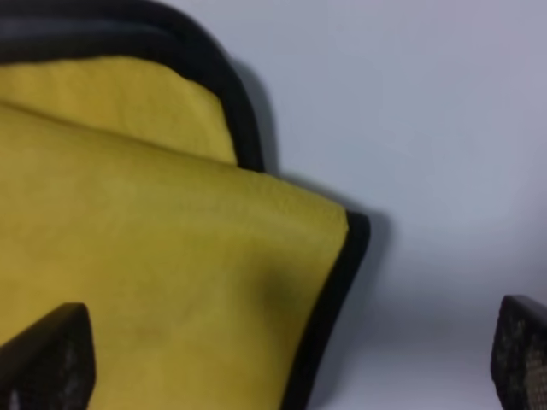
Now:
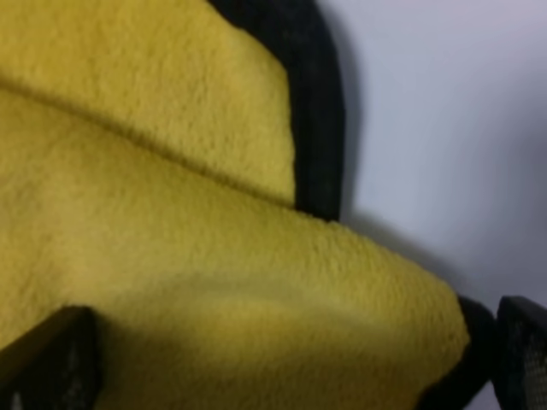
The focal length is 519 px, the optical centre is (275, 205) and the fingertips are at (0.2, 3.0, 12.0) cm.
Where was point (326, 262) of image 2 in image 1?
[258, 190]
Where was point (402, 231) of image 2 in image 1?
[320, 181]
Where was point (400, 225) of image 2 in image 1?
[317, 177]
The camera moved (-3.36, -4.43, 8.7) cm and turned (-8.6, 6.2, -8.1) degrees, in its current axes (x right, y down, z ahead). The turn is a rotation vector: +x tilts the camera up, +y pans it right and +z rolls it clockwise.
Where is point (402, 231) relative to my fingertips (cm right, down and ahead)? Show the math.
Match in image 1: (320, 181)
Lens distortion: small
Corrected for the turn = (320, 181) rotated by (8.6, -6.2, 8.1) degrees = (273, 105)
Parallax in x = 273 - 402 = -129 px
Pixels from centre = 273 - 275 = -2 px
Depth = (focal length * move right - pixels from centre * move ahead) / parallax = (519 * (-3.36) - (-2) * 8.7) / (-129) = (-1743.84 - (-17.4)) / (-129) = -1726.44 / (-129) = 13.4 cm
Right of the camera = (x - centre x) * depth / focal length = (402 - 275) * 13.4 / 519 = 3.3 cm
Down from the camera = (y - centre y) * depth / focal length = (231 - 205) * 13.4 / 519 = 0.7 cm
From the fingertips = (right, down, depth) - fingertips = (3.3, 0.7, 13.4) - (0.2, 3.0, 12.0) = (3.1, -2.3, 1.4) cm
If I closed now, would that point be between the fingertips? no
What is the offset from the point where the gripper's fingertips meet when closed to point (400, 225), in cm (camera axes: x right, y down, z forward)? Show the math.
Match in image 1: (317, 177)
Lens distortion: small
Corrected for the turn = (317, 177) rotated by (8.6, -6.2, 8.1) degrees = (270, 100)
Parallax in x = 270 - 400 = -130 px
Pixels from centre = 270 - 275 = -5 px
Depth = (focal length * move right - pixels from centre * move ahead) / parallax = (519 * (-3.36) - (-5) * 8.7) / (-130) = (-1743.84 - (-43.5)) / (-130) = -1700.34 / (-130) = 13.1 cm
Right of the camera = (x - centre x) * depth / focal length = (400 - 275) * 13.1 / 519 = 3.2 cm
Down from the camera = (y - centre y) * depth / focal length = (225 - 205) * 13.1 / 519 = 0.5 cm
From the fingertips = (right, down, depth) - fingertips = (3.2, 0.5, 13.1) - (0.2, 3.0, 12.0) = (3.0, -2.5, 1.1) cm
If I closed now, would that point be between the fingertips? no
